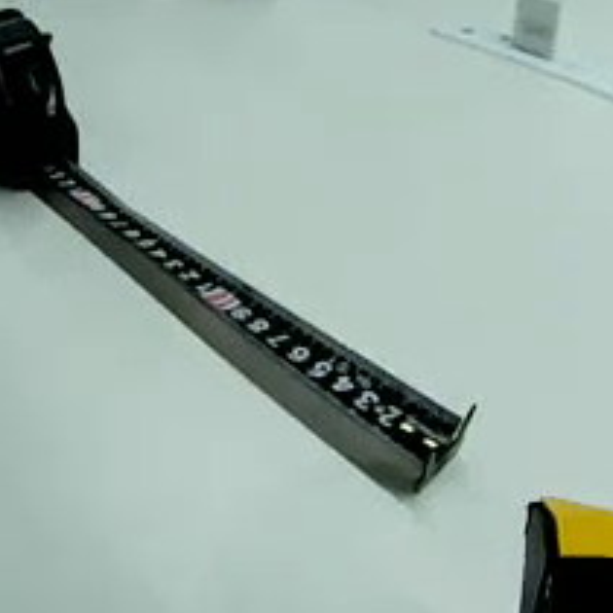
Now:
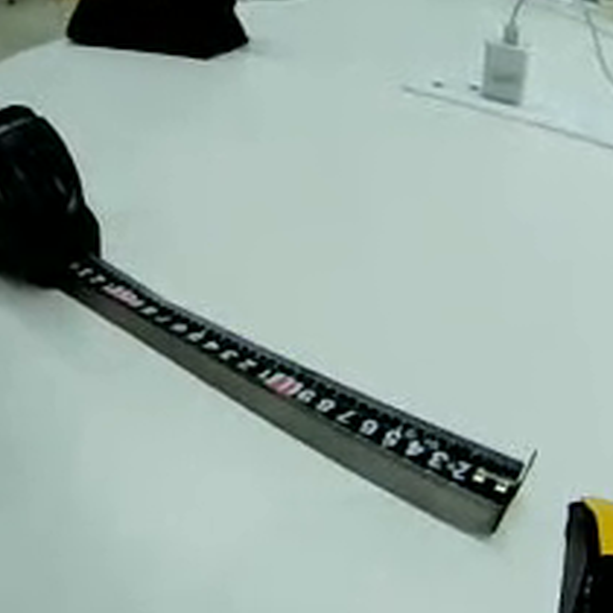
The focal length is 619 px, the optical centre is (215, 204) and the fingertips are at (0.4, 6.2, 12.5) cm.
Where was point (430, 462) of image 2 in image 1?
[357, 402]
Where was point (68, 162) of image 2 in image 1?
[50, 63]
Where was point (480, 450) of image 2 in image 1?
[415, 398]
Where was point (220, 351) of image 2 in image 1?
[166, 260]
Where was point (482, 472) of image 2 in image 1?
[412, 421]
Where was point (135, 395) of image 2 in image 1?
[82, 299]
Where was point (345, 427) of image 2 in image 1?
[275, 352]
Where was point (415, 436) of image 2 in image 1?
[347, 370]
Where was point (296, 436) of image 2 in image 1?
[226, 357]
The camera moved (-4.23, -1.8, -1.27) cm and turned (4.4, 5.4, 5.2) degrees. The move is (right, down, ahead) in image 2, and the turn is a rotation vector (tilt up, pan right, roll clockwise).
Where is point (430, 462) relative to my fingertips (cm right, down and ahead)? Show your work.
Match in image 1: (357, 402)
Lens distortion: too large to triangulate
Depth ≈ 19.6 cm
Right of the camera ≈ 7.6 cm
Down from the camera ≈ 9.1 cm
From the fingertips = (right, down, depth) - fingertips = (7.6, 9.1, 19.6) - (0.4, 6.2, 12.5) = (7.2, 2.9, 7.1) cm
Would the fingertips close on that exact spot? no
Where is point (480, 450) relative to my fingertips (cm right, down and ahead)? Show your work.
Match in image 1: (415, 398)
Lens distortion: too large to triangulate
Depth ≈ 19.5 cm
Right of the camera ≈ 9.5 cm
Down from the camera ≈ 8.8 cm
From the fingertips = (right, down, depth) - fingertips = (9.5, 8.8, 19.5) - (0.4, 6.2, 12.5) = (9.1, 2.6, 7.0) cm
Would the fingertips close on that exact spot? no
